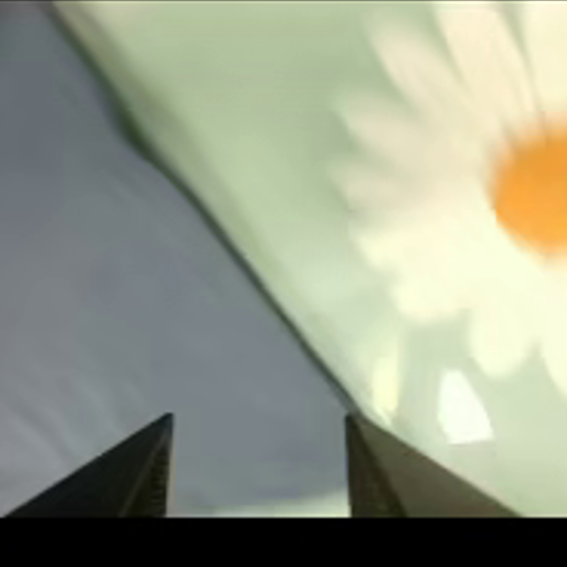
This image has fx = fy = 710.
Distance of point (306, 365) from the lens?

255 mm

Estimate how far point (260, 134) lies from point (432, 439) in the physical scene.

121 mm

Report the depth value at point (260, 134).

210 mm

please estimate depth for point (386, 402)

247 mm

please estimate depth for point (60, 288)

300 mm

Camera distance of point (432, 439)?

247 mm

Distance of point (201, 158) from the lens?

225 mm

